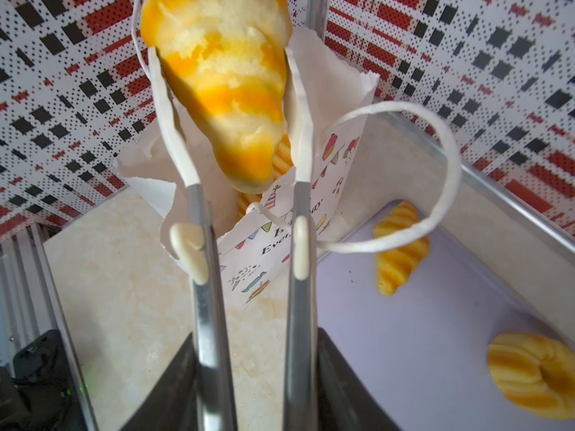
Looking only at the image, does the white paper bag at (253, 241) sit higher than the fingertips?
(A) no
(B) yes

B

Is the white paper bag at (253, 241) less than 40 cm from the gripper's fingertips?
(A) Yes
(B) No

A

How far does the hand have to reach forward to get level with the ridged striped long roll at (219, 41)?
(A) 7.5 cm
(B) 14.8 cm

A

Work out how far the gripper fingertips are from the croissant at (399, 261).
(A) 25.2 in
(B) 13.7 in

B

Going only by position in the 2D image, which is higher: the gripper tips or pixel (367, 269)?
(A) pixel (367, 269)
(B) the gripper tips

A

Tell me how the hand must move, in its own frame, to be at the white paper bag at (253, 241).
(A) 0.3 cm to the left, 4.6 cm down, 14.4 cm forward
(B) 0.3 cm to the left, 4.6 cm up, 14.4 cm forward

A

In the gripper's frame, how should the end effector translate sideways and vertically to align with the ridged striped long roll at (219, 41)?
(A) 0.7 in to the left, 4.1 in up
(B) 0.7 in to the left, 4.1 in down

A

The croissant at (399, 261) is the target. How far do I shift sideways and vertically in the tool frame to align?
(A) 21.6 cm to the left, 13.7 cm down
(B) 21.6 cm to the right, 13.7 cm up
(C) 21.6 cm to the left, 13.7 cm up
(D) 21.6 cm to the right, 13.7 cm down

D

